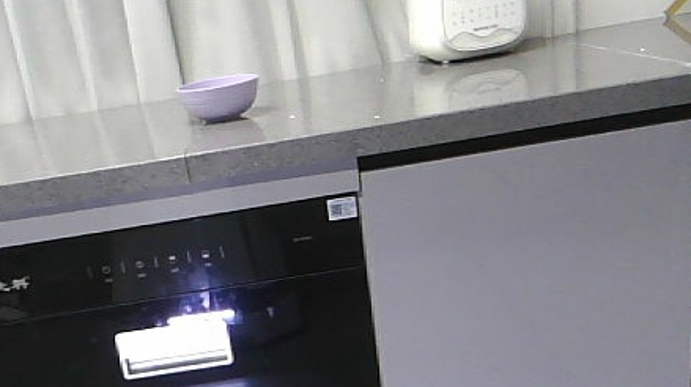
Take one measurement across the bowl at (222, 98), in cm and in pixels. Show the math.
Actual size ≈ 11.3 cm
Endpoints: (183, 105), (255, 93)
Apparent size = √((255 - 183)² + (105 - 93)²) = 73 px
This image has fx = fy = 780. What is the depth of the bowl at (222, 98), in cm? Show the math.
Distance = focal length × actual size / apparent size = 780 × 11.3 / 73 = 120.7 cm
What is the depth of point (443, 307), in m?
1.13
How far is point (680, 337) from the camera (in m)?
1.16
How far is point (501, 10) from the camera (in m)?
1.38
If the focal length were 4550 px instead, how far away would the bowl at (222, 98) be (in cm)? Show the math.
Distance = focal length × actual size / apparent size = 4550 × 11.3 / 73 = 704.3 cm
